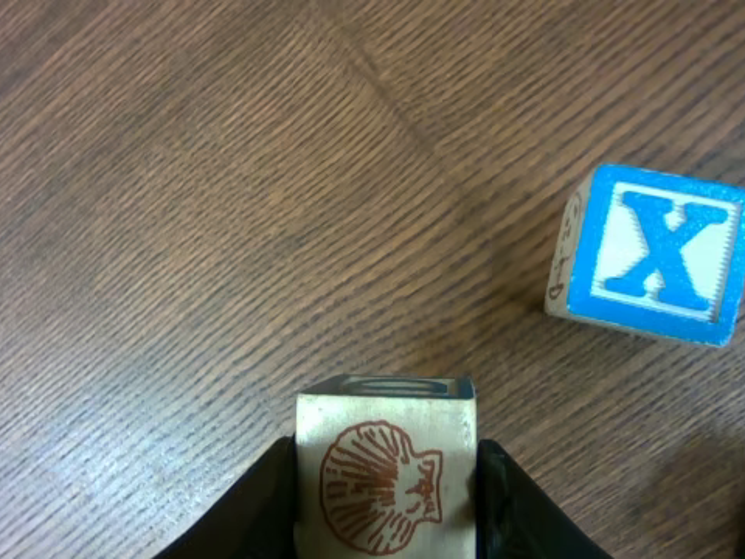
**Sliding a ruler held flat across the picture from its bottom edge upward, which of the red-brown shell drawing or the blue cube at (657, 235) does the ruler reach first?**
the red-brown shell drawing

**Would shifting the gripper slightly leftward, as seen by the camera, bring it nearer to the blue cube at (657, 235)?**
no

**Suppose the image were accidentally flipped horizontally. Would the blue cube at (657, 235) then show up to the right or left of the red-brown shell drawing?**
left

**Scanning this photo from bottom to top, which do you reach first, the blue cube at (657, 235) or the red-brown shell drawing?**
the red-brown shell drawing

